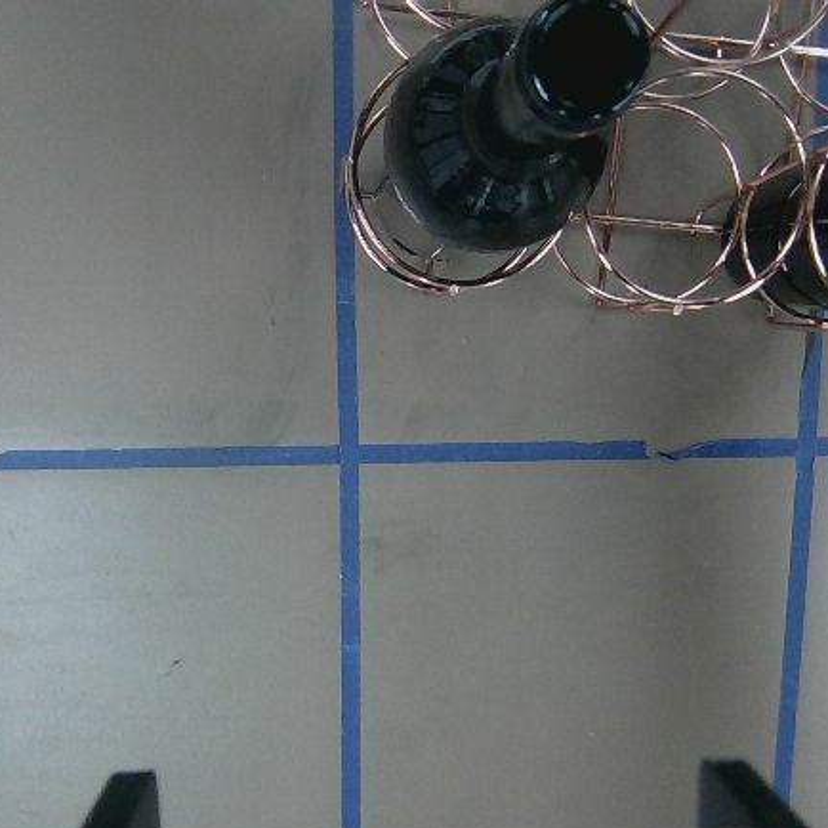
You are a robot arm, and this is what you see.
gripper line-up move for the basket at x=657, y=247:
0.14 m right, 0.14 m up
